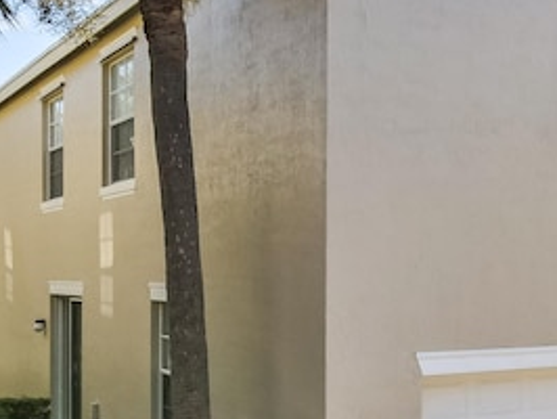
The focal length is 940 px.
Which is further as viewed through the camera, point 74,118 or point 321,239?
point 74,118

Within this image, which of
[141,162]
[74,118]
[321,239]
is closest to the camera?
[321,239]

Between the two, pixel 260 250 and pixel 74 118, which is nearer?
pixel 260 250

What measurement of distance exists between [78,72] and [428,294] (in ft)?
25.4

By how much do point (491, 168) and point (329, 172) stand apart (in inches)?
57.4

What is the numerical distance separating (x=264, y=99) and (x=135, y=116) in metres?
3.41

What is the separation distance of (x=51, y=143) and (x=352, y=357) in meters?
9.29

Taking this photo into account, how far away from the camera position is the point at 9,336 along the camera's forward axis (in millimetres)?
17294

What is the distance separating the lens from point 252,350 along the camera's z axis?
27.3ft

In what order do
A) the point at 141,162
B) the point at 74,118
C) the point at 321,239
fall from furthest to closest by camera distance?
the point at 74,118, the point at 141,162, the point at 321,239

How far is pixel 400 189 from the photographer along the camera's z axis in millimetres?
7388

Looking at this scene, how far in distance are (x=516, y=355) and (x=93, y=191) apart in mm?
6913

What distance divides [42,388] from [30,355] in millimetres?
1033

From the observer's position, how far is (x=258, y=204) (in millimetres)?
8349

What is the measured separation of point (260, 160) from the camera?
835 centimetres

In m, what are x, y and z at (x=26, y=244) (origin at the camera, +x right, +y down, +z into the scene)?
(-4.07, 0.62, 16.37)

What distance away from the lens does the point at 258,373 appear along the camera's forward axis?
322 inches

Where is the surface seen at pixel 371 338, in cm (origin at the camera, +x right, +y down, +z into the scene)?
(71, 99, 718)

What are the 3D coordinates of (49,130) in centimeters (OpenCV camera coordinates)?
(-342, -115, 1536)

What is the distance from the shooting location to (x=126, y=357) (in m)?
11.5

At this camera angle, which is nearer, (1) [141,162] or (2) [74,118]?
(1) [141,162]

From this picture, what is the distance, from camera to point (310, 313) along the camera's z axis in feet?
23.8

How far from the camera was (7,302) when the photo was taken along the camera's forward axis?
57.6ft
